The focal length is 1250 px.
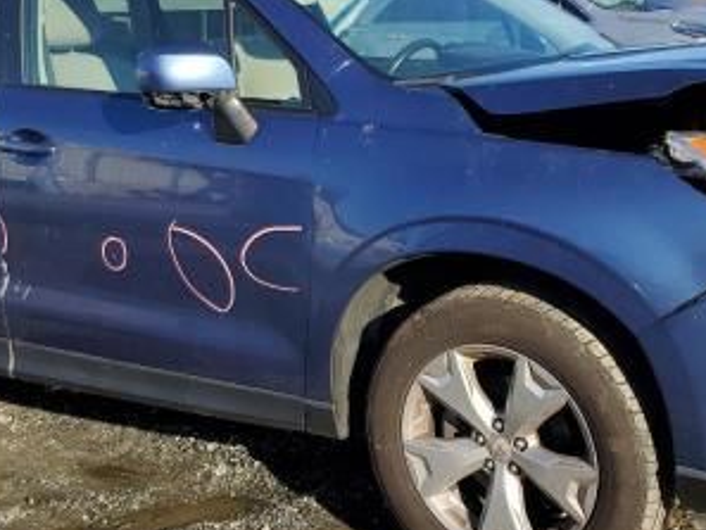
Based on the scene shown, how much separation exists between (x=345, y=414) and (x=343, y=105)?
33.9 inches

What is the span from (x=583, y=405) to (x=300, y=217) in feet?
2.98

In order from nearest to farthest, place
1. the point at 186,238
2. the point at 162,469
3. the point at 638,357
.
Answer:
1. the point at 638,357
2. the point at 186,238
3. the point at 162,469

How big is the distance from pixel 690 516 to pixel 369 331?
1.17 m

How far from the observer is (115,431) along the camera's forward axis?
15.3ft

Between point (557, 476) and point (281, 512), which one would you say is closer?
point (557, 476)

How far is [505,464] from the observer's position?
3.19 m

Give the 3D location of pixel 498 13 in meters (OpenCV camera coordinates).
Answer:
(0.49, -0.85, 4.17)

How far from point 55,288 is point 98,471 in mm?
717

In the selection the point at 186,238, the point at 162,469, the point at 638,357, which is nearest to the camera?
the point at 638,357

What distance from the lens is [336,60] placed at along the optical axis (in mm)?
3444

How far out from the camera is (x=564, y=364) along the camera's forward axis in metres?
3.03

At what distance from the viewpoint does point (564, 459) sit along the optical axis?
10.2 ft

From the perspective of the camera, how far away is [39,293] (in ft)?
13.1

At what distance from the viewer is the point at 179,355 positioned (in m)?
3.72

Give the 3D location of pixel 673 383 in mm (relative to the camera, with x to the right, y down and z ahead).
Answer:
(745, 275, 2915)

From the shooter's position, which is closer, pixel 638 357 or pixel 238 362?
pixel 638 357

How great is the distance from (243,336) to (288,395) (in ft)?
0.70

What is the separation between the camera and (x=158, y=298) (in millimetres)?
3719

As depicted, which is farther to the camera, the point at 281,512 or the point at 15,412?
the point at 15,412

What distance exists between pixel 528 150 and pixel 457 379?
607mm

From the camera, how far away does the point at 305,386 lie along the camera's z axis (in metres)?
3.50

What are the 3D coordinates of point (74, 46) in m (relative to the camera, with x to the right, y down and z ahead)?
(-0.90, -0.71, 4.03)
